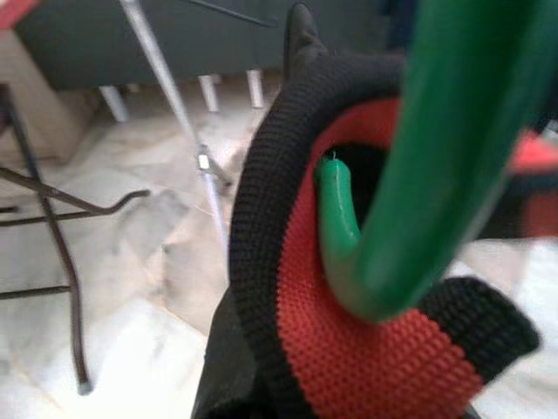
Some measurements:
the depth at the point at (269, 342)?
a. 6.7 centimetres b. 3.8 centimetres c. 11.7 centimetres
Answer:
a. 6.7 centimetres
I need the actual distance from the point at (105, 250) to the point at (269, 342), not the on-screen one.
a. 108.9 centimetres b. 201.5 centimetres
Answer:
a. 108.9 centimetres
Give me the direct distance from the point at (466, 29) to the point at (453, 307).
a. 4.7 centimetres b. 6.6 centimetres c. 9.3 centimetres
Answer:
a. 4.7 centimetres
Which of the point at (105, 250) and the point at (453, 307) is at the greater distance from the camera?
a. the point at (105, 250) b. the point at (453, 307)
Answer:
a. the point at (105, 250)
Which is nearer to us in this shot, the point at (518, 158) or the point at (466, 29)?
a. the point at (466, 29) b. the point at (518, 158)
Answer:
a. the point at (466, 29)
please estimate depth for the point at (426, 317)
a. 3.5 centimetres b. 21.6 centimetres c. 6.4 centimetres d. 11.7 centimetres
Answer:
c. 6.4 centimetres
